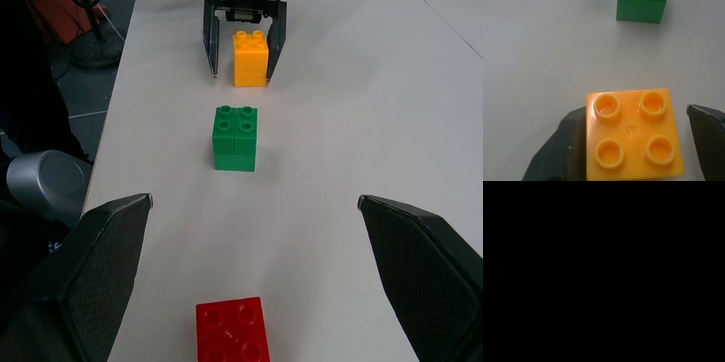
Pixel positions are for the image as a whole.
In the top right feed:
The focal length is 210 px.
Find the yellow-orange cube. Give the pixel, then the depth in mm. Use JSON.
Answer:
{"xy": [634, 135], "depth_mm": 76}

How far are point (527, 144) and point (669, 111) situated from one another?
6.8 centimetres

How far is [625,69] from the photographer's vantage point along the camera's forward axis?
12.5 centimetres

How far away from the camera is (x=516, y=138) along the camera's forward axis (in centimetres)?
10.3

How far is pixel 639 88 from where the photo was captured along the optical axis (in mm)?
118

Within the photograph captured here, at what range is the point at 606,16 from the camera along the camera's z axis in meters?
0.147

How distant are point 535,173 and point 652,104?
0.156 feet

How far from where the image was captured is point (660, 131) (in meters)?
0.076

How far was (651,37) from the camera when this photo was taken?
138 millimetres

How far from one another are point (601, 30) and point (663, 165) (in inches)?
3.98

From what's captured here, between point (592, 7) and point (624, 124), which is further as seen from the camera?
point (592, 7)

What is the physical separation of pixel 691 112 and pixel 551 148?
62 millimetres

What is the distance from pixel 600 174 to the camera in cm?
7.0

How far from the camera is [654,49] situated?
0.133m

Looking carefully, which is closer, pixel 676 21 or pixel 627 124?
pixel 627 124

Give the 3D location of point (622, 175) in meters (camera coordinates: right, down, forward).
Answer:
(0.006, 0.029, 0.069)

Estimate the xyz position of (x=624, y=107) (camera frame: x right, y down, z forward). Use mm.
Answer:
(8, 7, 81)
